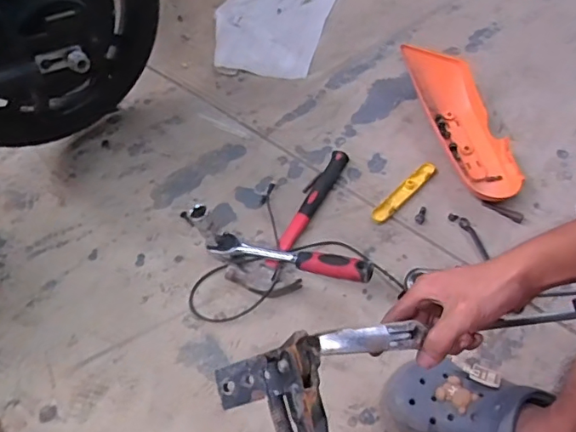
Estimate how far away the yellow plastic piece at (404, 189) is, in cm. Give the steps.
Edges: (374, 221), (433, 164)
Real span: about 12.9 cm
Apparent span = sqrt((433 - 374)^2 + (221 - 164)^2) = 82 px
Focal length: about 520 px
Depth = focal length * real span / apparent span = 520 * 12.9 / 82 = 81.8 cm
